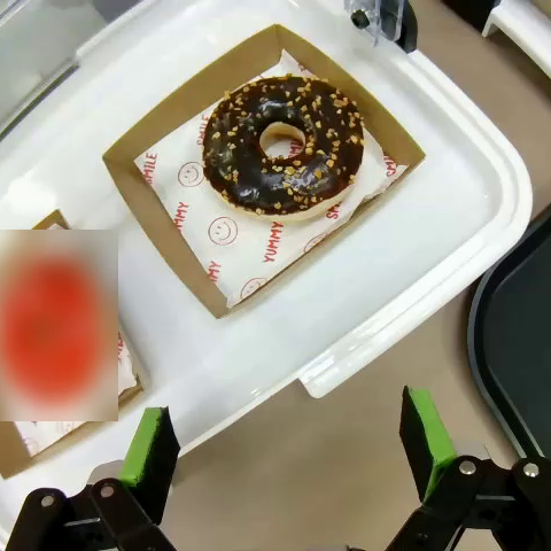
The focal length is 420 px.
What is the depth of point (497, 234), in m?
0.20
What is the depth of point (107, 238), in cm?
26.5
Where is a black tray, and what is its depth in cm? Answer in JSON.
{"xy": [543, 318], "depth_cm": 20.8}
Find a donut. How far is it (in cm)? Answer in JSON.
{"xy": [299, 186], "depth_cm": 20.8}
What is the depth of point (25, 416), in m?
0.24
